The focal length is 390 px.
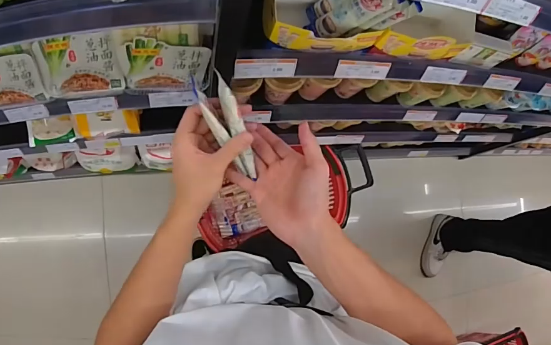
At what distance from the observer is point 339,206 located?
46.55 inches

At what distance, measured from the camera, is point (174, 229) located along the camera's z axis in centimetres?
42.8

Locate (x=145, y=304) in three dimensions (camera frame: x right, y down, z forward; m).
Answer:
(-0.150, 0.152, 0.408)

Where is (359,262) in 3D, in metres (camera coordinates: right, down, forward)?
(0.095, 0.101, 0.420)

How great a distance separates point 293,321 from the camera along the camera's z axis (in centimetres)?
37.5

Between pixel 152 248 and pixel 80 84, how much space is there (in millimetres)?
335

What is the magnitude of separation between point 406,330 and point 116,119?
0.734 metres

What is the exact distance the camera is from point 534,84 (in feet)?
2.286

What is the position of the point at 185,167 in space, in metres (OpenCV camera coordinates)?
(-0.102, -0.006, 0.427)

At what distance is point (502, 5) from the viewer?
385 millimetres

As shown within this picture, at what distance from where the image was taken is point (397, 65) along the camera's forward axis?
0.613 metres

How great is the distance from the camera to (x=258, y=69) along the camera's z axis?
0.580m

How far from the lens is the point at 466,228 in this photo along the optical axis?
1334mm

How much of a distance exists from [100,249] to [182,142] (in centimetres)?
104.8

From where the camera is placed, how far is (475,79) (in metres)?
0.660

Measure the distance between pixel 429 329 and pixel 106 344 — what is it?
383 mm
